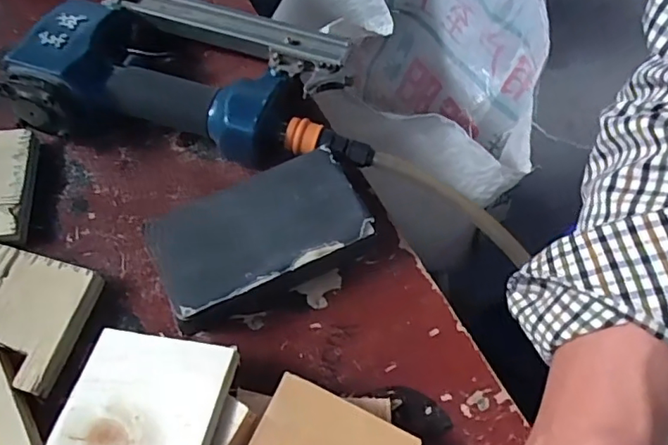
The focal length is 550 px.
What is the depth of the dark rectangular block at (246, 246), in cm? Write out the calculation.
Edges: (159, 277), (357, 194)
Physical size ≈ 14.3 cm
Size in the image = √((357 − 159)² + (277 − 194)²) = 215 px
Distance = focal length × physical size ÷ size in the image = 550 × 14.3 ÷ 215 = 36.6 cm
